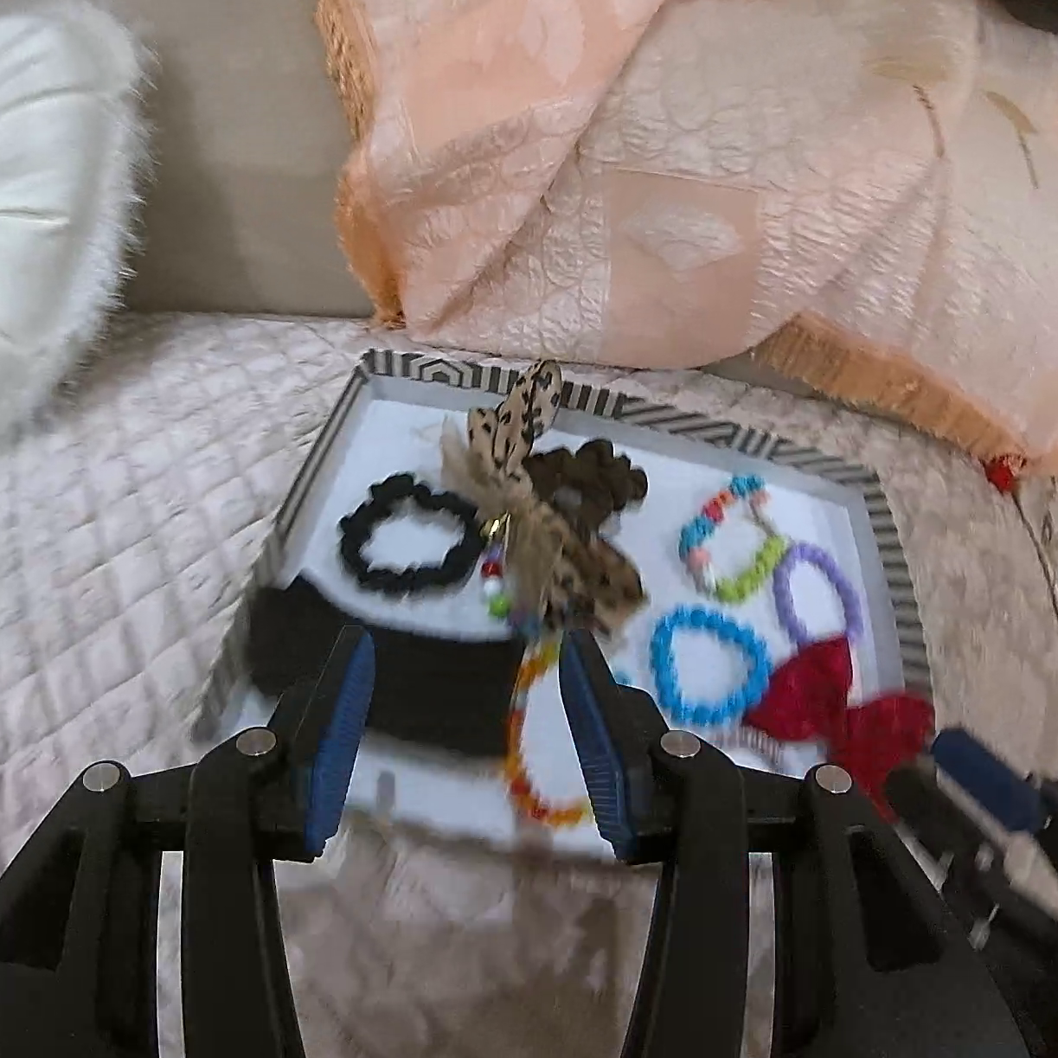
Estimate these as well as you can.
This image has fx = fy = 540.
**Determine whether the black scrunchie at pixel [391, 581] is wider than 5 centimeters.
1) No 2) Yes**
2

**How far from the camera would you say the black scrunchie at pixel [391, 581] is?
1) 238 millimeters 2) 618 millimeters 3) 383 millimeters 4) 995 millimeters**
1

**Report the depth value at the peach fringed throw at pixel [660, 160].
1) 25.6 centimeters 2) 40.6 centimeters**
1

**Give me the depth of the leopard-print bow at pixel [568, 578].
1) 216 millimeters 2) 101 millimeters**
1

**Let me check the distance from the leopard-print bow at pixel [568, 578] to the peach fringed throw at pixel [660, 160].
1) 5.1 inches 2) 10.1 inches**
2

